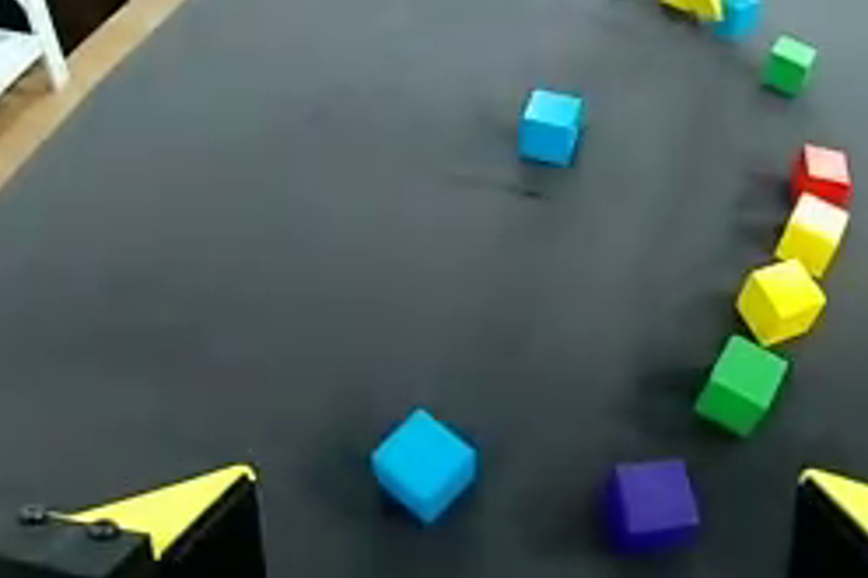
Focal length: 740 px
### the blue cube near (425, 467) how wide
4 cm

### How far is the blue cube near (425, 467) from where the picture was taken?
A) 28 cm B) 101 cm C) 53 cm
A)

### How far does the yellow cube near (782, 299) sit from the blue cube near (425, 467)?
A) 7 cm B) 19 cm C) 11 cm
B)

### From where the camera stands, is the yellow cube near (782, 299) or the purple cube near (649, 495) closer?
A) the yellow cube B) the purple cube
B)

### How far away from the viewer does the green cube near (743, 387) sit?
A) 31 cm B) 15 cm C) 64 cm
A)

